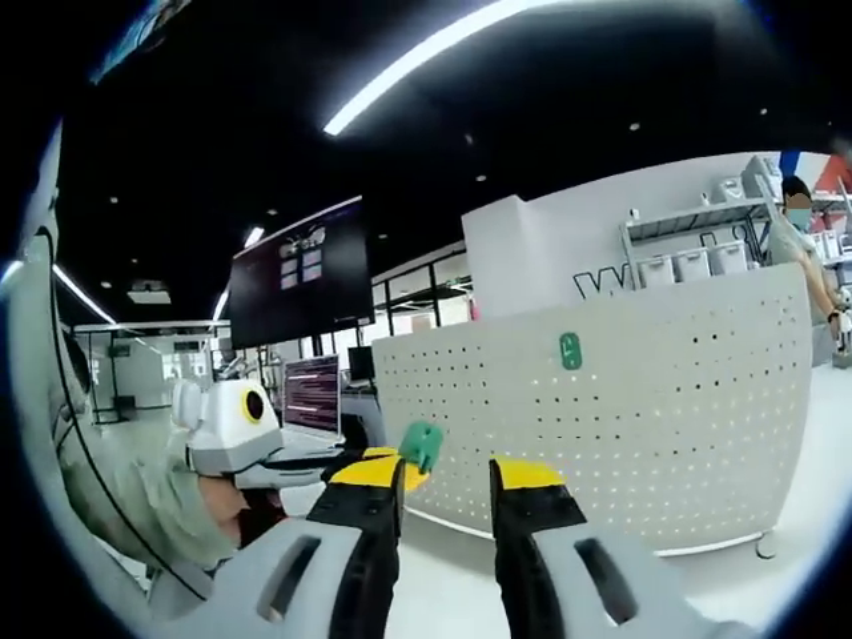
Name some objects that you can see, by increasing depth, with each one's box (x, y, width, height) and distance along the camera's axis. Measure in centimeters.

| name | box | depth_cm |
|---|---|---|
| black wall-mounted screen | [229, 201, 145, 148] | 70.4 |
| black computer monitor | [282, 355, 59, 80] | 78.7 |
| white storage bin | [636, 256, 39, 32] | 157.4 |
| black computer monitor | [349, 346, 26, 36] | 287.9 |

